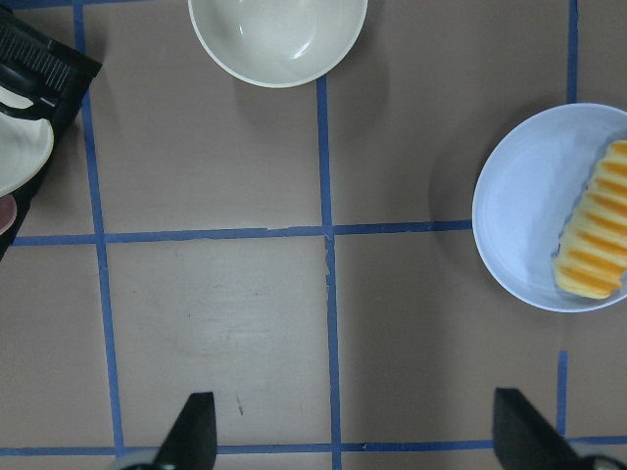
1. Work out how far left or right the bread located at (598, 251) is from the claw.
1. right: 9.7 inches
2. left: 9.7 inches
1
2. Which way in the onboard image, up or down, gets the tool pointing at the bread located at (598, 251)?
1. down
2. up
2
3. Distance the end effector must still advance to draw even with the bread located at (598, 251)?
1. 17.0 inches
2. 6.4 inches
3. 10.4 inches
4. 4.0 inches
3
